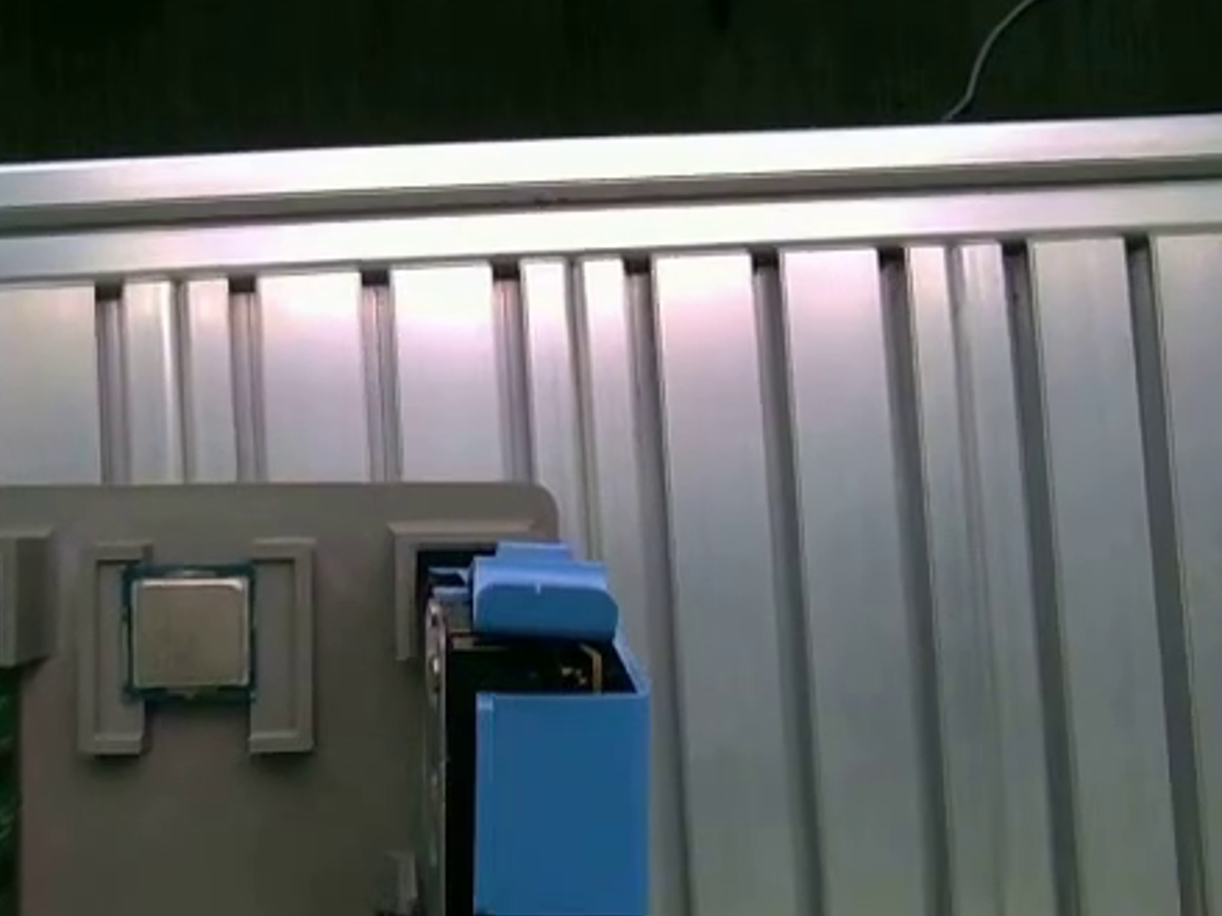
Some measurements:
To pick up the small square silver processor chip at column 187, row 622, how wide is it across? 3.3 centimetres
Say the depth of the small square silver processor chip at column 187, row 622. 29.8 centimetres
